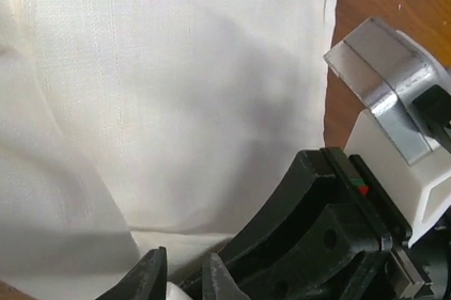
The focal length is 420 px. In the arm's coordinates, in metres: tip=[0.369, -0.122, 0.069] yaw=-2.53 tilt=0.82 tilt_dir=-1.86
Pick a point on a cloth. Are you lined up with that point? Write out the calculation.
Cloth: pixel (84, 99)
Where the gripper would land, going straight down: (138, 230)
Error right in the image ≈ -0.007 m
Error up in the image ≈ 0.050 m
Image right, in the arm's axes = (cos(yaw), sin(yaw)) = (cos(-2.53), sin(-2.53)) = (-0.819, -0.574)
Image up, in the arm's axes = (-sin(yaw), cos(yaw)) = (0.574, -0.819)
Move = error right · image right + error up · image up = -0.007 · (-0.819, -0.574) + 0.050 · (0.574, -0.819) = (0.034, -0.037) m
Goal = tip + move = (0.369, -0.122) + (0.034, -0.037) = (0.403, -0.159) m
Distance to move = √(0.034² + (-0.037)²) = 0.050 m
Lined up (within 0.02 m)? 0.050 ≥ 0.02, so no
